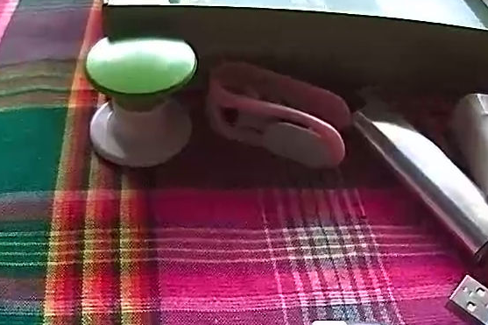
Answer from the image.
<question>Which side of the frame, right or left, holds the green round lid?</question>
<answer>Left.</answer>
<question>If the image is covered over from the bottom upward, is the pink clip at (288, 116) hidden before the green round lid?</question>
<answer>Yes.</answer>
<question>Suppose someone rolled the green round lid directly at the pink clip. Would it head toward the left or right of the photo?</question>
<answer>Right.</answer>
